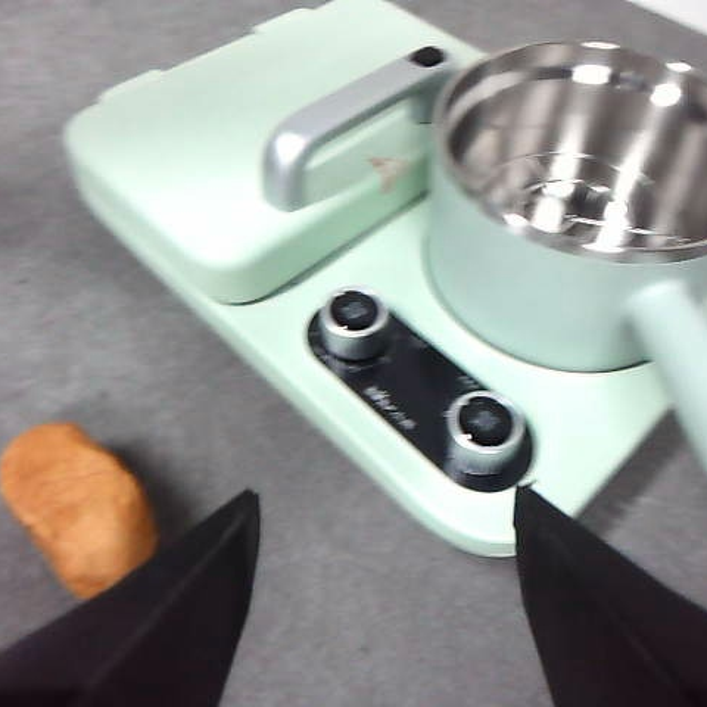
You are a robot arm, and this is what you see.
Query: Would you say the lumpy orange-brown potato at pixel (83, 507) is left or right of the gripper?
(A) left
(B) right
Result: A
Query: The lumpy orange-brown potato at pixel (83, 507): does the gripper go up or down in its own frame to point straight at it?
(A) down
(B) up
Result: A
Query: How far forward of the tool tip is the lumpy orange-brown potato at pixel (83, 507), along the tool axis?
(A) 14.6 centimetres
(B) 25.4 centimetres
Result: A
